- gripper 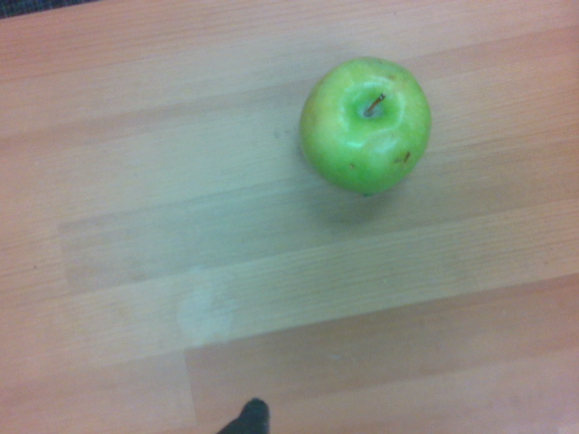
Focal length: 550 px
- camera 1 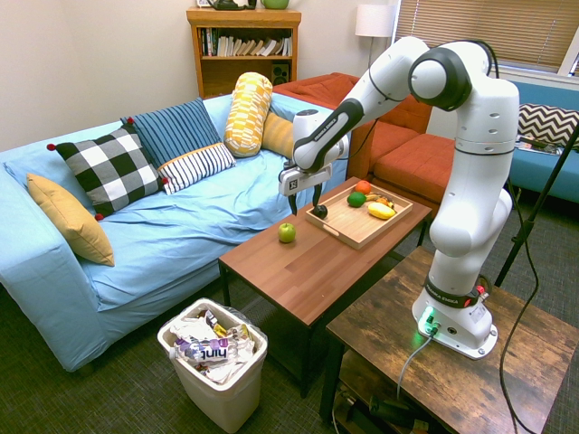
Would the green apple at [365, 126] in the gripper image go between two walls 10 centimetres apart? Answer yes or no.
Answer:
Yes
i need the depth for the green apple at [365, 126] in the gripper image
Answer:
26.5 centimetres
